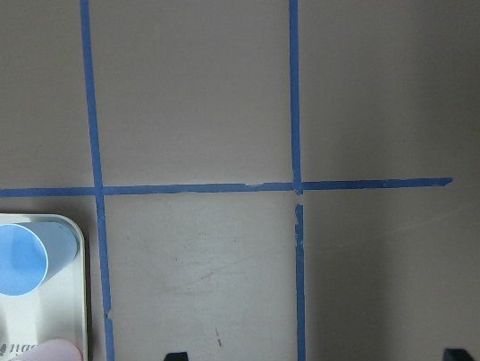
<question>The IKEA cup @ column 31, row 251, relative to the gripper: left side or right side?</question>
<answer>left</answer>
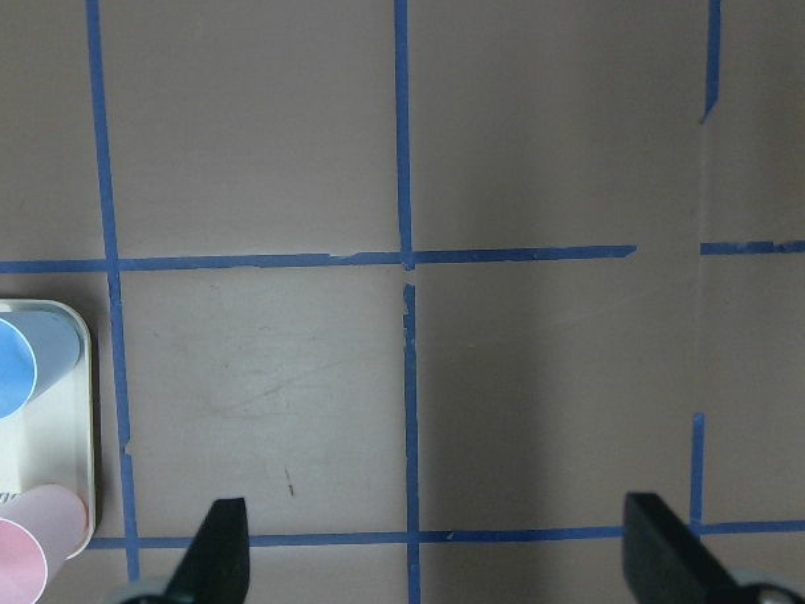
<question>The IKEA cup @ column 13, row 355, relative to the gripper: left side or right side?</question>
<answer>left</answer>
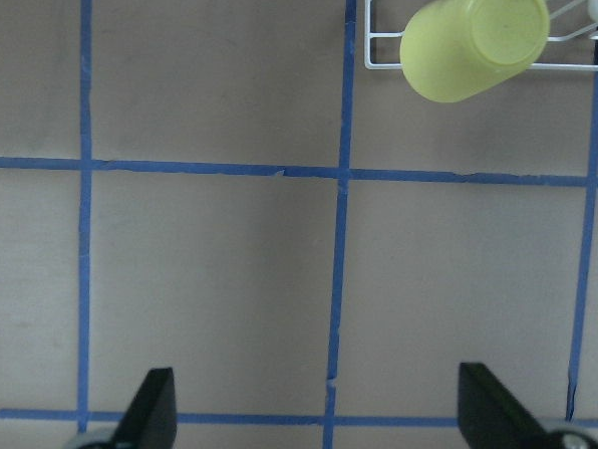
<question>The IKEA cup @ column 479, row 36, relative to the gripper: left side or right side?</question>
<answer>right</answer>
